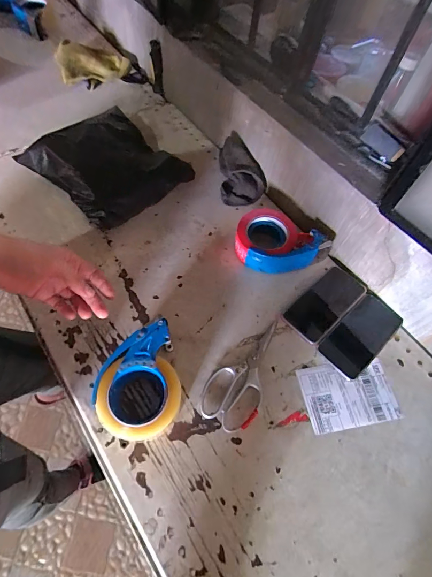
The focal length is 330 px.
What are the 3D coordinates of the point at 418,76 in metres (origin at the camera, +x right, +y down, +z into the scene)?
(0.321, -0.335, 0.519)

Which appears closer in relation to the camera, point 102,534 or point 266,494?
point 266,494

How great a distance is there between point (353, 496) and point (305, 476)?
0.070 m

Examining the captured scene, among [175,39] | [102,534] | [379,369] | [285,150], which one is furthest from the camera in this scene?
[102,534]

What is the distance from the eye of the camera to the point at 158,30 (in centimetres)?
77.5

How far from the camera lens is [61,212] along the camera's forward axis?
67.1 cm

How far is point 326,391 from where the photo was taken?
529mm

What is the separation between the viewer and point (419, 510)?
45.5cm

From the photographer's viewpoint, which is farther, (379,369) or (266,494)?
(379,369)

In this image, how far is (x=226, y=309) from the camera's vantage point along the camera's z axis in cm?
59.1

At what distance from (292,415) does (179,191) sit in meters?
0.503

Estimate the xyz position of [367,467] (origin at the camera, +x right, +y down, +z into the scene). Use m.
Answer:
(0.220, 0.260, 0.479)

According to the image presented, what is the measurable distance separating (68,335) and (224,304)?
0.270 metres

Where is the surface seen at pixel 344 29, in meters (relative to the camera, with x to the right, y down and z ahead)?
(0.260, -0.525, 0.667)

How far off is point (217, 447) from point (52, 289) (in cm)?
31.4

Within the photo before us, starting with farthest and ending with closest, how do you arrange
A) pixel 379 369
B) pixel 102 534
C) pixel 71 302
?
pixel 102 534 > pixel 379 369 > pixel 71 302

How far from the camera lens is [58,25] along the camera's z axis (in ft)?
3.418

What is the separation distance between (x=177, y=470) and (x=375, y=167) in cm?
57.0

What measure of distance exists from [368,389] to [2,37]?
1.445 meters

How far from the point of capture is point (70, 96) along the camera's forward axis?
2.896 feet

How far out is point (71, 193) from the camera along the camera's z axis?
2.060 ft

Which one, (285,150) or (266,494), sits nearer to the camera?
(266,494)

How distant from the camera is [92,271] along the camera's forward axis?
0.410m
